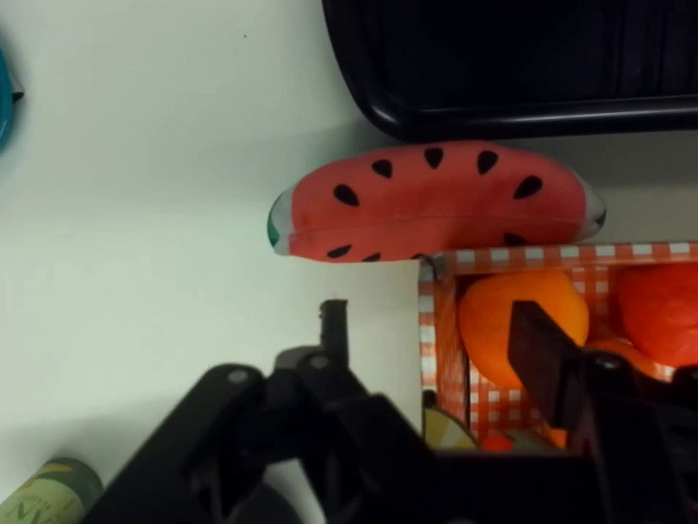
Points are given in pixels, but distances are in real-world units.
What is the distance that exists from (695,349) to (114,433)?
0.986 feet

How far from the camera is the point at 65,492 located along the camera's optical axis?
296 mm

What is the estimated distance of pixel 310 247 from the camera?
217mm

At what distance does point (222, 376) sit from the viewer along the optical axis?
115mm

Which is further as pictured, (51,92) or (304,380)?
(51,92)

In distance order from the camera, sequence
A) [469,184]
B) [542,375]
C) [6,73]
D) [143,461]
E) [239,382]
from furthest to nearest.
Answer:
[6,73] > [469,184] > [542,375] > [239,382] > [143,461]

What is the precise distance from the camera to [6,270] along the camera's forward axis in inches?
11.79

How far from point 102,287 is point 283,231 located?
136mm

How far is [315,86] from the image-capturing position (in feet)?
0.87

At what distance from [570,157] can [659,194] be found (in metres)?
0.04

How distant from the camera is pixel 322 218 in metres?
0.21

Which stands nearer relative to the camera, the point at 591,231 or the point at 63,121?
the point at 591,231

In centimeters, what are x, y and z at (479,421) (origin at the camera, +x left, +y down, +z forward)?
(-6.1, 7.5, 25.3)

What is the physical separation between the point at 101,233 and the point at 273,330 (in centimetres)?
10.9

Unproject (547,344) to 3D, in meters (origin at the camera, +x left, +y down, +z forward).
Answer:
(-0.051, 0.021, 0.141)

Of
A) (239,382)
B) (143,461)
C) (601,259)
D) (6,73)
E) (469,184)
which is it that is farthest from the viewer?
(6,73)

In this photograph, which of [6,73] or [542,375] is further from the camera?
[6,73]

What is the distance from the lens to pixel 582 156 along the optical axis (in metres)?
0.26

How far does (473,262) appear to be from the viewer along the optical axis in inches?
7.27

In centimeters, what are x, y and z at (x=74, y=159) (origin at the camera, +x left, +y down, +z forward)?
(14.8, -5.5, 28.3)

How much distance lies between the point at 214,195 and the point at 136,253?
56mm

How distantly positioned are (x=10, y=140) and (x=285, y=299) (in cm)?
17.3

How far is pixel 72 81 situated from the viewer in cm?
27.6
